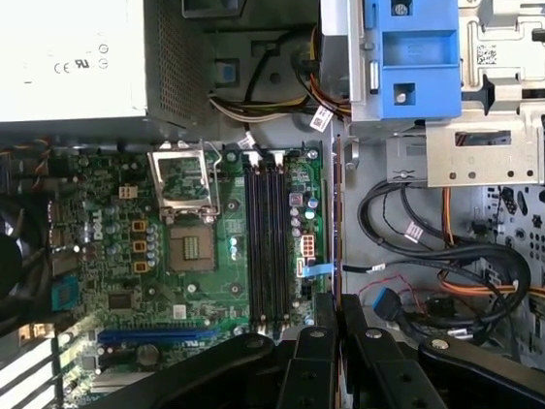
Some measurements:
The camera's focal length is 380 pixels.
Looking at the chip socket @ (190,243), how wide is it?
39 millimetres

